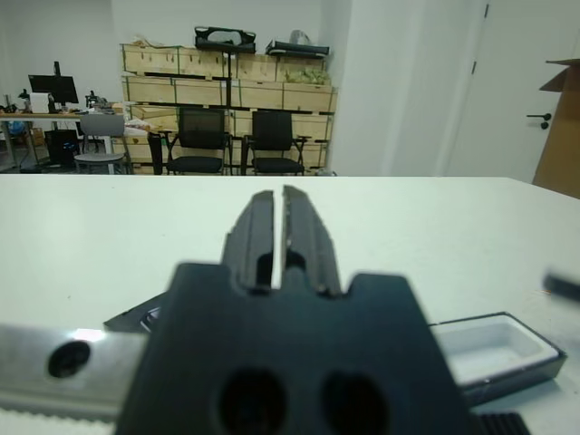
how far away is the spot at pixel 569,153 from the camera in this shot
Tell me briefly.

Close to 1.65m.

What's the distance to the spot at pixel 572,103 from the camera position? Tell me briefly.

1.61m, roughly.

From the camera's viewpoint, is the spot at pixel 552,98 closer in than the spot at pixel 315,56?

yep

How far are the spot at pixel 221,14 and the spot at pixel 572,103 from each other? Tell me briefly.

Just about 3.05m.

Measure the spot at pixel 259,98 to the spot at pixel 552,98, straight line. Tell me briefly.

They're about 2.30m apart.

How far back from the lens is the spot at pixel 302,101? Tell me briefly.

I'd say 2.71m.

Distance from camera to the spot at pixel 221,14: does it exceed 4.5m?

nope

